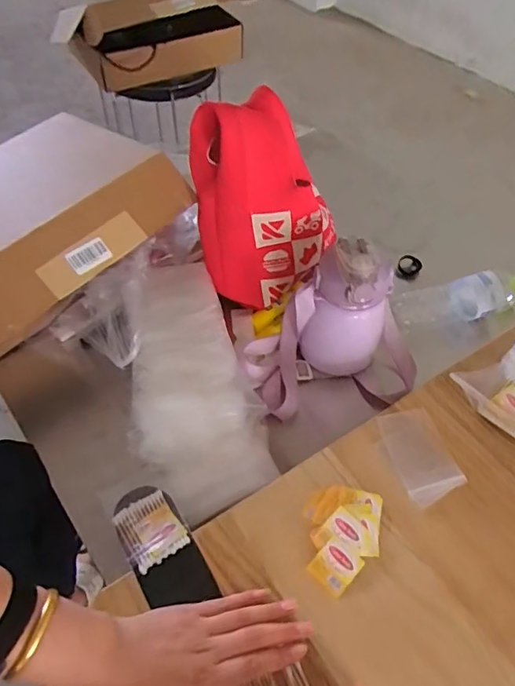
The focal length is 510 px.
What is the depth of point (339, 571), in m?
0.489
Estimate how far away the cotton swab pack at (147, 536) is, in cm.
51.2
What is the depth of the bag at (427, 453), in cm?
56.7
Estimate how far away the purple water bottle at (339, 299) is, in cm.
64.8
